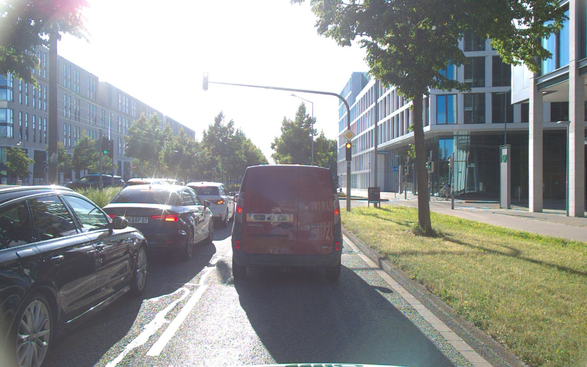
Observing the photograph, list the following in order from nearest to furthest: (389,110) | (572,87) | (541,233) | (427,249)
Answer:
(427,249), (541,233), (572,87), (389,110)

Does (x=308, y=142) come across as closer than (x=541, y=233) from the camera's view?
No

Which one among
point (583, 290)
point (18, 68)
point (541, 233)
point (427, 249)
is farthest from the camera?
point (541, 233)

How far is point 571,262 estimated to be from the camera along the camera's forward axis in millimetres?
8837

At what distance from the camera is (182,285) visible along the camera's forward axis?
7285 millimetres

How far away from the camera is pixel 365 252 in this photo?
11.3m

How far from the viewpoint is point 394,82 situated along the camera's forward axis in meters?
14.2

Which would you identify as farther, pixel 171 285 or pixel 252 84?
pixel 252 84

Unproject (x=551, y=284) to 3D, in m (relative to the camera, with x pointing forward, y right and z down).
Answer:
(6.93, 3.56, 1.39)

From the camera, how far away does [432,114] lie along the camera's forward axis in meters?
49.5

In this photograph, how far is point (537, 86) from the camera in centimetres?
2900

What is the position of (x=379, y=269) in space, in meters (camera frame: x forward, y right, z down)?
(8.93, 1.47, 1.54)

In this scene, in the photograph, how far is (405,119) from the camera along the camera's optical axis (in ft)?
197

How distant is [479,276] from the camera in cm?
738

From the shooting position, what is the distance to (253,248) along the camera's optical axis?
24.5 ft

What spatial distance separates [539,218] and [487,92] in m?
28.3

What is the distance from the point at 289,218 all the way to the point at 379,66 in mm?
8867

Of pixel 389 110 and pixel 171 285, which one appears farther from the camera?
pixel 389 110

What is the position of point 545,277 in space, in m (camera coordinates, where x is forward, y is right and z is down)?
(7.60, 3.81, 1.42)

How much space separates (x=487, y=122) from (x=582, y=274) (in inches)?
1713

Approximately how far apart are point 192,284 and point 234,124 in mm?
62938

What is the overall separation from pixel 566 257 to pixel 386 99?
62.8m

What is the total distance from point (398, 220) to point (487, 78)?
3556 centimetres
